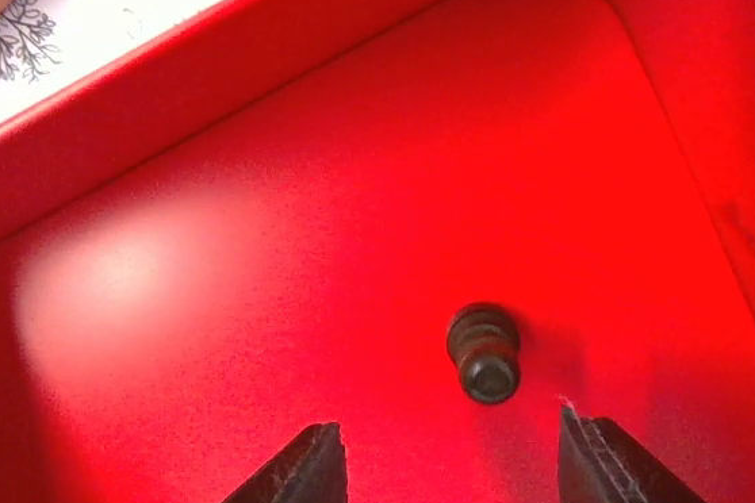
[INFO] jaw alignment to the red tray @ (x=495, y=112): 1 centimetre right, 4 centimetres up.
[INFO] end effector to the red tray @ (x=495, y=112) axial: 5 centimetres.
